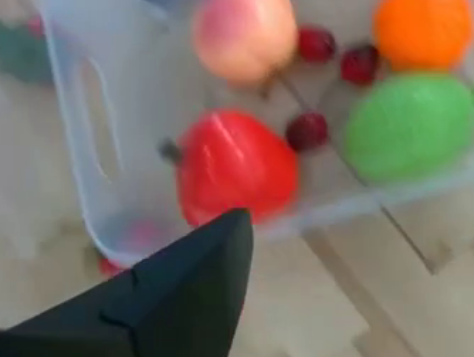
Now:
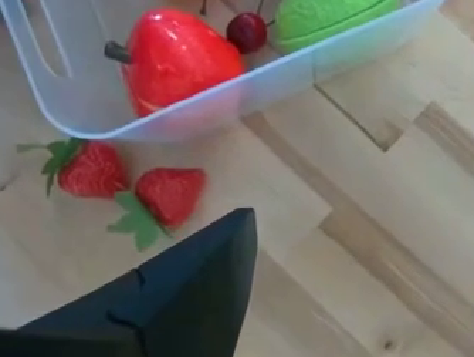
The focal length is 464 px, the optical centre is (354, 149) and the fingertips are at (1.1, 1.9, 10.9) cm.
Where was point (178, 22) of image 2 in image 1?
[235, 126]
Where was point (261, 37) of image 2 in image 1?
[322, 137]
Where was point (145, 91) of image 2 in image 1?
[195, 196]
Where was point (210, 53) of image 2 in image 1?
[265, 160]
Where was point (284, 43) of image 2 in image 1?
[345, 154]
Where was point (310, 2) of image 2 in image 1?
[378, 119]
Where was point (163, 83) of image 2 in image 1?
[214, 191]
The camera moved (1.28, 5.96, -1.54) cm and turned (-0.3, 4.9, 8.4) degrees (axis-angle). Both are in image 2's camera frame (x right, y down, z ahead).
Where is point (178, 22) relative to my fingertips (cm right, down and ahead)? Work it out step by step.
In image 1: (235, 126)
Lens distortion: small
With the camera's turn undone = (235, 126) rotated by (0.3, -4.9, -8.4) degrees = (189, 144)
Disparity in y = 144 - 22 = 122 px
Pixels from centre = 144 - 149 = -5 px
Depth = (focal length · move down - pixels from centre · move ahead) / disparity = (464 · 5.96 - (-5) · (-1.54)) / 122 = (2765.44 - 7.7) / 122 = 2757.74 / 122 = 22.6 cm
Right of the camera = (x - centre x) · depth / focal length = (178 - 354) · 22.6 / 464 = -8.6 cm
Down from the camera = (y - centre y) · depth / focal length = (22 - 149) · 22.6 / 464 = -6.2 cm
Offset = (right, down, depth) - fingertips = (-8.6, -6.2, 22.6) - (1.1, 1.9, 10.9) = (-9.7, -8.1, 11.7) cm
Is that point where the fingertips would close? no
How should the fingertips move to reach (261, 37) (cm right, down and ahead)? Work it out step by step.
In image 1: (322, 137)
Lens distortion: small
With the camera's turn undone = (322, 137) rotated by (0.3, -4.9, -8.4) degrees = (280, 142)
Disparity in y = 142 - 37 = 105 px
Pixels from centre = 142 - 149 = -7 px
Depth = (focal length · move down - pixels from centre · move ahead) / disparity = (464 · 5.96 - (-7) · (-1.54)) / 105 = (2765.44 - 10.78) / 105 = 2754.66 / 105 = 26.2 cm
Right of the camera = (x - centre x) · depth / focal length = (261 - 354) · 26.2 / 464 = -5.3 cm
Down from the camera = (y - centre y) · depth / focal length = (37 - 149) · 26.2 / 464 = -6.3 cm
Offset = (right, down, depth) - fingertips = (-5.3, -6.3, 26.2) - (1.1, 1.9, 10.9) = (-6.4, -8.2, 15.3) cm
Is that point where the fingertips would close? no
